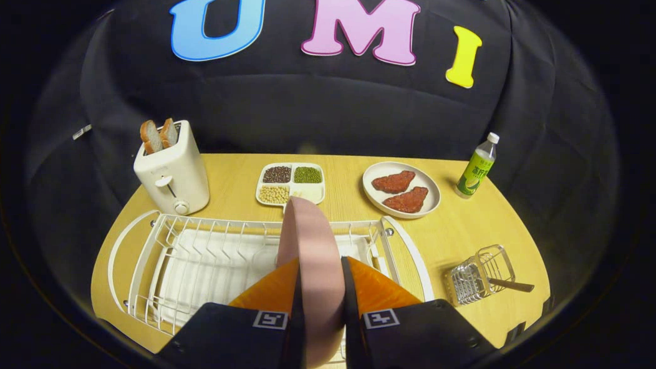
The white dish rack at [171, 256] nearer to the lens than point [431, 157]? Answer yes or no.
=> Yes.
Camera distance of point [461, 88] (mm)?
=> About 552 millimeters.
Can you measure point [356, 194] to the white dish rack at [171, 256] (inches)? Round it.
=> About 17 inches.
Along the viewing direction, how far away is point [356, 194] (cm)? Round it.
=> About 48 centimeters.
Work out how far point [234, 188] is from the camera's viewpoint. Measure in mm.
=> About 447 millimeters.
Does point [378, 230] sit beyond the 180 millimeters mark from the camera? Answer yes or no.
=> Yes.
